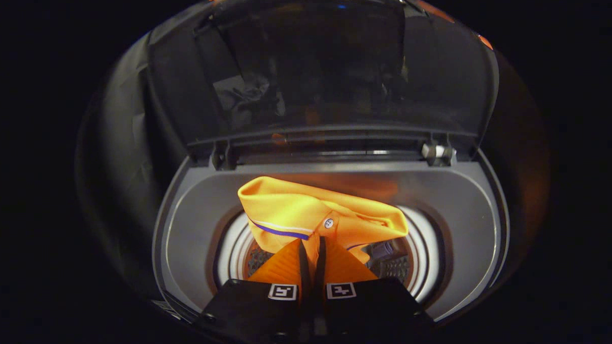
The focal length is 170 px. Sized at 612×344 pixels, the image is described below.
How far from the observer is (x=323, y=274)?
0.087 m

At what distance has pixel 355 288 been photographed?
6.3 cm

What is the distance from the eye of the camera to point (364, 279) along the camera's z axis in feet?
0.250

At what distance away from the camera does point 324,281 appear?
7.8 centimetres

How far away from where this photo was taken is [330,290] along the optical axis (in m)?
0.063

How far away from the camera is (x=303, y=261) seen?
105 mm

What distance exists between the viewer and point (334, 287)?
0.066 m

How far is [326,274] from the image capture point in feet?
0.283
